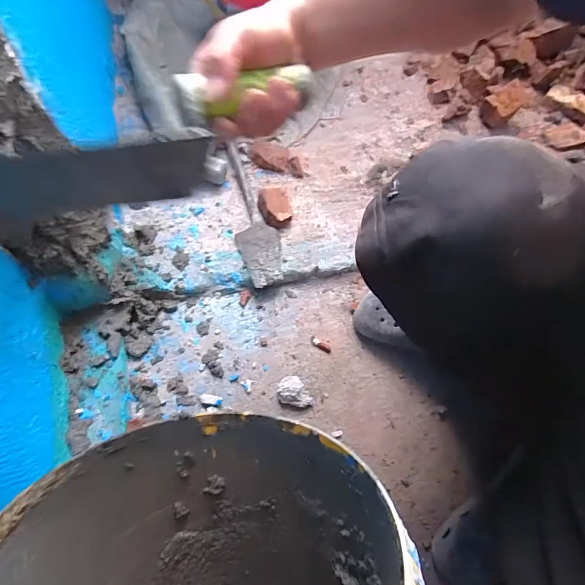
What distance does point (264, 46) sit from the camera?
1.168 feet

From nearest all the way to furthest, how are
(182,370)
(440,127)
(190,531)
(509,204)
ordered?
(509,204)
(190,531)
(182,370)
(440,127)

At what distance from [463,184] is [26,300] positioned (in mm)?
505

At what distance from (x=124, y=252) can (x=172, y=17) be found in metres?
0.55

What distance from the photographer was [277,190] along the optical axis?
0.75m

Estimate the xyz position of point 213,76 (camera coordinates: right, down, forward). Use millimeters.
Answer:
(-63, -158, 325)

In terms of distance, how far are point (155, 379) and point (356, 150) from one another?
57.5 cm

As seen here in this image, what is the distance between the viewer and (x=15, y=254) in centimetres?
46.3

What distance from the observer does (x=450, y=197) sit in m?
0.24

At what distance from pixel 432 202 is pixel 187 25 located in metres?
0.89

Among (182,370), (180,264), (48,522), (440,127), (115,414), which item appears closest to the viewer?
(48,522)

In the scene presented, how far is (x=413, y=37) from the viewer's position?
418 millimetres

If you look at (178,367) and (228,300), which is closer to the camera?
(178,367)

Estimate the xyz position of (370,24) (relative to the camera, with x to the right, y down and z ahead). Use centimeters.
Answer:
(6.5, -23.1, 40.2)

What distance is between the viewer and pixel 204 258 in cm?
69.9

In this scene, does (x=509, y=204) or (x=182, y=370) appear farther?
(x=182, y=370)

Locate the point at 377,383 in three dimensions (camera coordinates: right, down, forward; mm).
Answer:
(135, 157, 642)

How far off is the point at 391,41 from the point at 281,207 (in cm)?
34.6

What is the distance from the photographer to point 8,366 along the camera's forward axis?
16.49 inches

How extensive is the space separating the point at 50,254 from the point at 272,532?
43.9 cm

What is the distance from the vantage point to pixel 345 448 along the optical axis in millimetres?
316

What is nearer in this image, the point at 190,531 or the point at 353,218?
the point at 190,531

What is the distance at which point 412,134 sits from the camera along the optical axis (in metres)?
0.84
